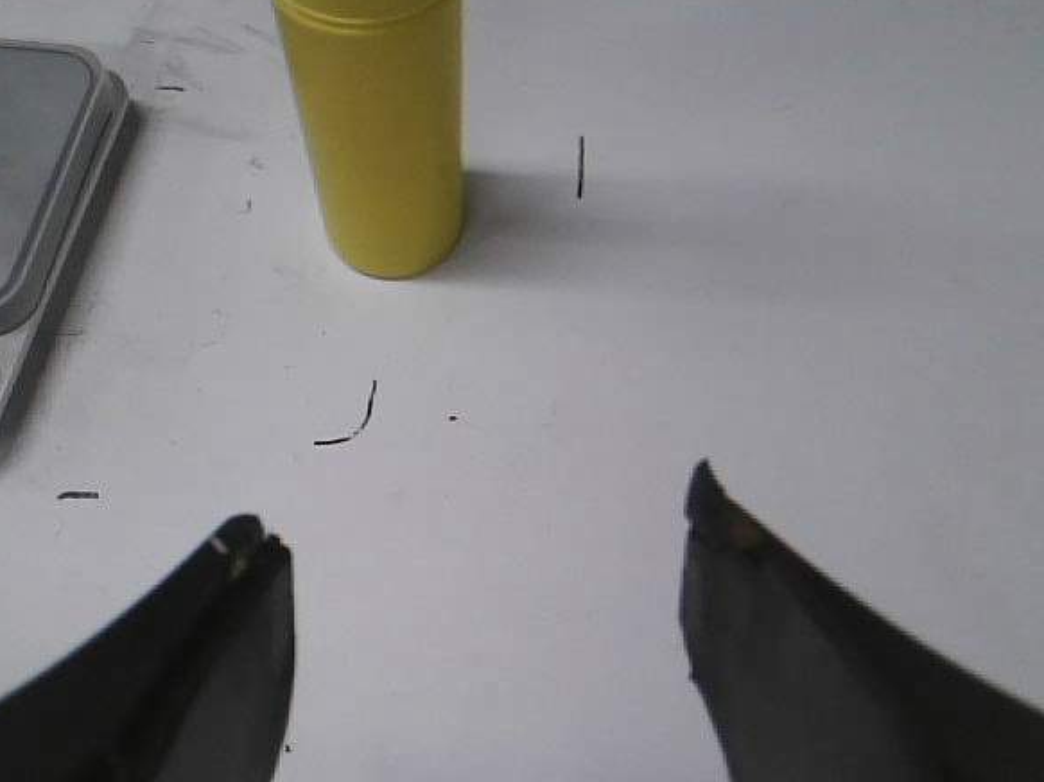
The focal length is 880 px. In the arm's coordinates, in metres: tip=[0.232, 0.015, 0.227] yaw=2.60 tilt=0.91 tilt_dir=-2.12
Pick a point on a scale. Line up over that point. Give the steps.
Scale: pixel (9, 126)
Where the gripper would land: (488, 756)
Error right in the picture ≈ -0.199 m
Error up in the picture ≈ 0.245 m
Picture right, in the arm's axes = (cos(yaw), sin(yaw)) = (cos(2.60), sin(2.60)) = (-0.857, 0.516)
Picture up, in the arm's axes = (-sin(yaw), cos(yaw)) = (-0.516, -0.857)
Move = error right × picture right + error up × picture up = -0.199 × (-0.857, 0.516) + 0.245 × (-0.516, -0.857) = (0.044, -0.313) m
Target = tip + move = (0.232, 0.015) + (0.044, -0.313) = (0.276, -0.298) m
Distance to move = √(0.044² + (-0.313)²) = 0.316 m
Lined up before moving (within 0.02 m)? 0.316 ≥ 0.02, so no
